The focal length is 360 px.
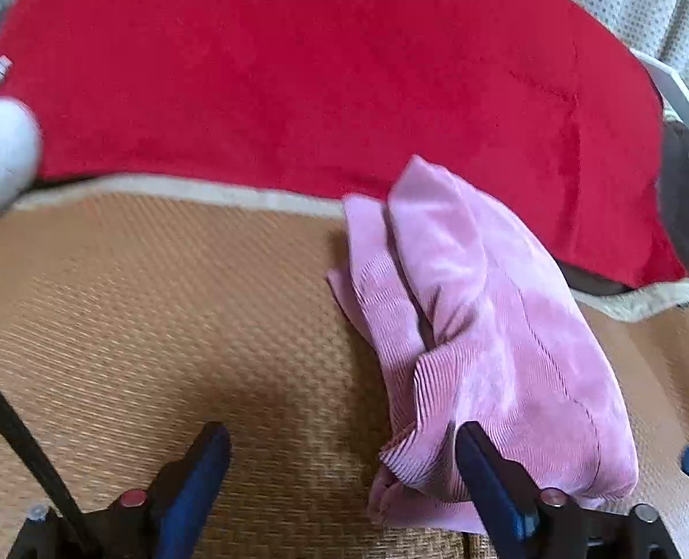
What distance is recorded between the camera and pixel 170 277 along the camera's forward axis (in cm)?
30.4

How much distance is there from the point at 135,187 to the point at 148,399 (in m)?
0.283

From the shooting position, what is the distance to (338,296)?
1.055ft

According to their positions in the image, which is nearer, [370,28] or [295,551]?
[295,551]

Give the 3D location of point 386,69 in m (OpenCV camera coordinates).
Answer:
(0.051, -0.261, 0.382)

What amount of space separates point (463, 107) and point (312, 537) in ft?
1.558

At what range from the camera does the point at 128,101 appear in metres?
0.335

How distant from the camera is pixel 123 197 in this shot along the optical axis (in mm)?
370

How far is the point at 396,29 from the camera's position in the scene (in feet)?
1.212

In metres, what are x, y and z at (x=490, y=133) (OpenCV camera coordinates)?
(0.190, -0.197, 0.413)

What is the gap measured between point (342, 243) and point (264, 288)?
0.354ft

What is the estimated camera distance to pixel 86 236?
0.319 metres

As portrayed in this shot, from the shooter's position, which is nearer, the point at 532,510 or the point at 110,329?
the point at 532,510

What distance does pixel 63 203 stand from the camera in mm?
348

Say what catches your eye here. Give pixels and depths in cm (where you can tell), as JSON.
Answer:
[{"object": "red blanket", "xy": [312, 62], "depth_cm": 36.8}, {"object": "folded pink corduroy garment", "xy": [480, 339]}, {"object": "woven straw mat", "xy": [139, 310], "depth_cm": 27.2}]

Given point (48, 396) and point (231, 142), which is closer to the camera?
point (48, 396)

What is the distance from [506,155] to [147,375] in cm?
47.6

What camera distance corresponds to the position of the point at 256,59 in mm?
357
